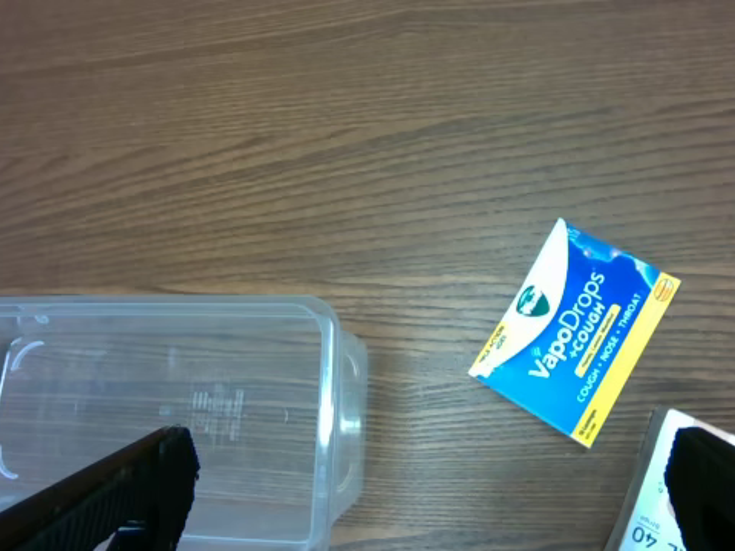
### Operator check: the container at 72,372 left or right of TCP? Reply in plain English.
My answer: left.

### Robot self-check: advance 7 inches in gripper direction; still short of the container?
Yes

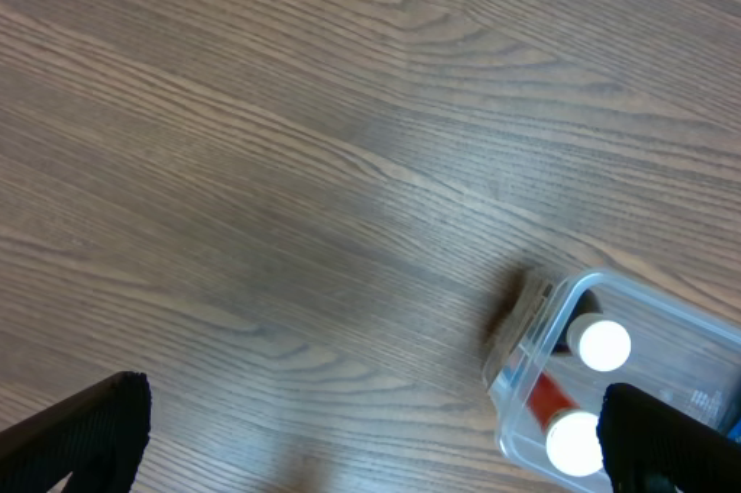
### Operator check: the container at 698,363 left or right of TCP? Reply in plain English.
My answer: right.

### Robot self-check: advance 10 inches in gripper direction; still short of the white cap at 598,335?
No

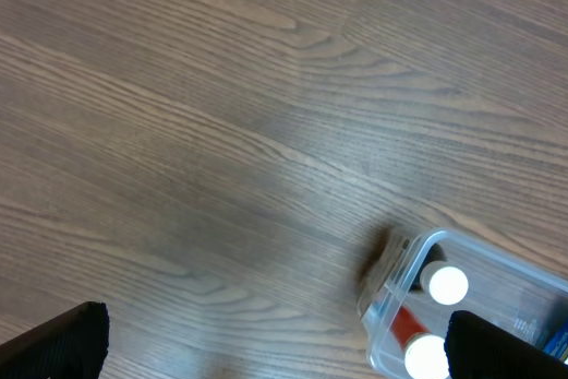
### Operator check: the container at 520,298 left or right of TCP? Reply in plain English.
My answer: right.

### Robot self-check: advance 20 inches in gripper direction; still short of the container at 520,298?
No

